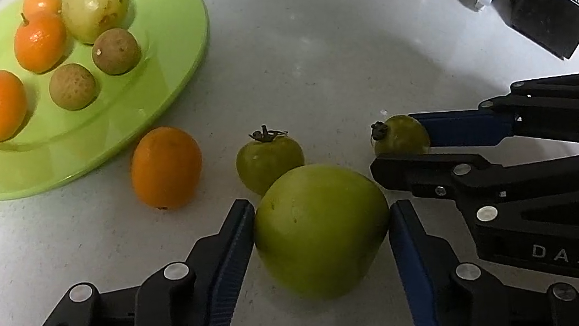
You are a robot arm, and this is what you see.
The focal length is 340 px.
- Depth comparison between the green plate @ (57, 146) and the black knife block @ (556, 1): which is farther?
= black knife block
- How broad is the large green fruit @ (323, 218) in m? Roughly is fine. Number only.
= 0.04
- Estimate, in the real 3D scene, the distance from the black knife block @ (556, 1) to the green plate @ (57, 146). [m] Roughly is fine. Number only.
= 0.42
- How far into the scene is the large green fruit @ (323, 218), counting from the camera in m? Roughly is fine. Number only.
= 0.10
